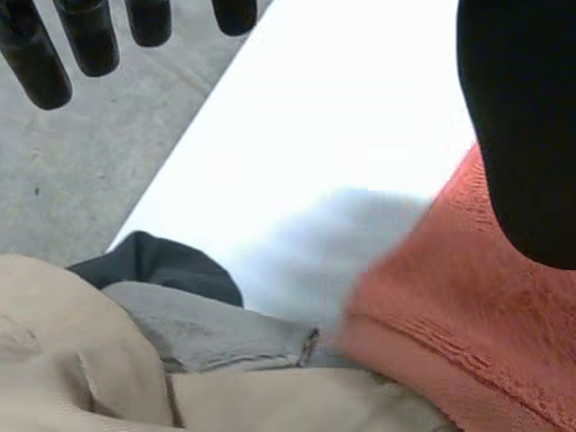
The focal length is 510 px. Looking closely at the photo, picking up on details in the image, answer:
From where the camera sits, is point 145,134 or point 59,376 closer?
point 59,376

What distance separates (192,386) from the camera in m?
0.145

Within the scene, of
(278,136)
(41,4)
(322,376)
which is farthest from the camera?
(41,4)

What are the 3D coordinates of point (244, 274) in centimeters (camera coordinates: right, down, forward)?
(-2.8, 3.7, 32.2)

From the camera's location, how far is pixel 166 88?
0.574 m

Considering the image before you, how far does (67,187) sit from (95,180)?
31 millimetres

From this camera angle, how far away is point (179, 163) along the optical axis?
1.777ft

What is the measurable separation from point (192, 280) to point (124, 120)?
336 millimetres

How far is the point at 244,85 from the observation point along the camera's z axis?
518mm

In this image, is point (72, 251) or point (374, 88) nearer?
point (374, 88)

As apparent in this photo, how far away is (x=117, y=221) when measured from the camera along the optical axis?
57.1 cm

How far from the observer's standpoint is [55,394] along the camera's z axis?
0.370 feet

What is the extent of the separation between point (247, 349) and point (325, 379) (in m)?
0.057

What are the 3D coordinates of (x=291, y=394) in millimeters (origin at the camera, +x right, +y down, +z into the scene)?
(1, 48, 136)

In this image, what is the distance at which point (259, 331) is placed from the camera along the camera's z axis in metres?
0.203

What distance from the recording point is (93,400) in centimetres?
11.7

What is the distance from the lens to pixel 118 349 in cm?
14.6

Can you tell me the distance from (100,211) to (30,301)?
0.327 metres

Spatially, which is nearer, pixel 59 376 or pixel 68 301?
pixel 59 376

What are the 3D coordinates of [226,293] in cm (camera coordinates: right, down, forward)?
(-3.5, 4.5, 28.9)

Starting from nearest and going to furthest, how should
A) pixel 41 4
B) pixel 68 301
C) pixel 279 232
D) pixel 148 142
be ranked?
pixel 68 301
pixel 279 232
pixel 41 4
pixel 148 142

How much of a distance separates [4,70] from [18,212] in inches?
5.84

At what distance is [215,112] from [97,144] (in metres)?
0.137
